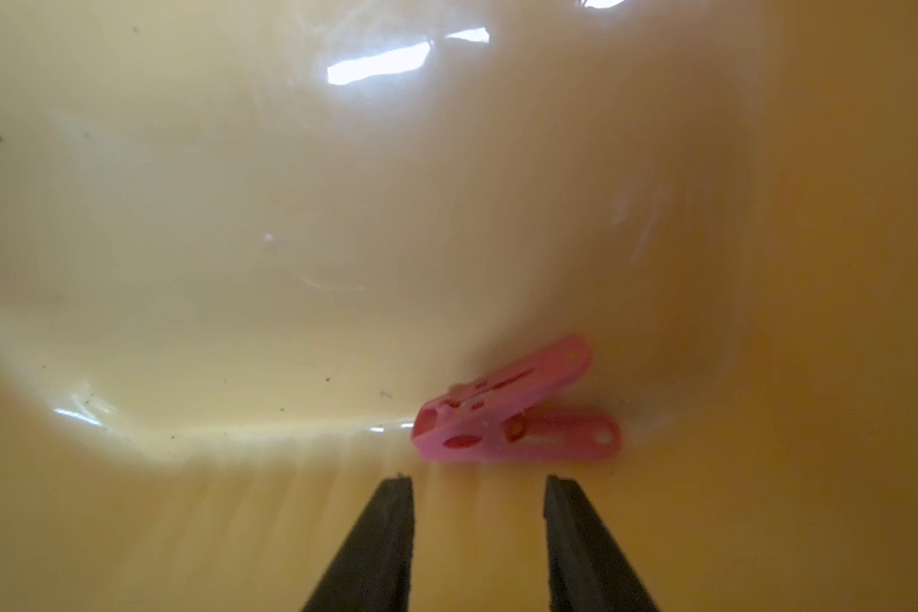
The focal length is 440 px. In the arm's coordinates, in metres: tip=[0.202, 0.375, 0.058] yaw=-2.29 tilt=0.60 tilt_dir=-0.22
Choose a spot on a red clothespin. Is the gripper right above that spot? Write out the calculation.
Red clothespin: pixel (489, 421)
Spot straight below the gripper: (515, 452)
Gap right in the image ≈ -0.006 m
Gap up in the image ≈ 0.009 m
Image right, in the arm's axes = (cos(yaw), sin(yaw)) = (cos(-2.29), sin(-2.29)) = (-0.659, -0.752)
Image up, in the arm's axes = (-sin(yaw), cos(yaw)) = (0.752, -0.659)
Move = gap right × image right + gap up × image up = -0.006 × (-0.659, -0.752) + 0.009 × (0.752, -0.659) = (0.011, -0.001) m
Goal = tip + move = (0.202, 0.375) + (0.011, -0.001) = (0.213, 0.374) m
Distance to move = √(0.011² + (-0.001)²) = 0.011 m
Lined up (within 0.02 m)? 0.011 < 0.02, so yes
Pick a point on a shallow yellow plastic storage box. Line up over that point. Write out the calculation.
Shallow yellow plastic storage box: pixel (286, 137)
Spot straight below the gripper: (515, 452)
Gap right in the image ≈ -0.048 m
Gap up in the image ≈ 0.078 m
Image right, in the arm's axes = (cos(yaw), sin(yaw)) = (cos(-2.29), sin(-2.29)) = (-0.659, -0.752)
Image up, in the arm's axes = (-sin(yaw), cos(yaw)) = (0.752, -0.659)
Move = gap right × image right + gap up × image up = -0.048 × (-0.659, -0.752) + 0.078 × (0.752, -0.659) = (0.090, -0.015) m
Goal = tip + move = (0.202, 0.375) + (0.090, -0.015) = (0.292, 0.360) m
Distance to move = √(0.090² + (-0.015)²) = 0.091 m
Lined up to begin with (within 0.02 m)? 0.091 ≥ 0.02, so no
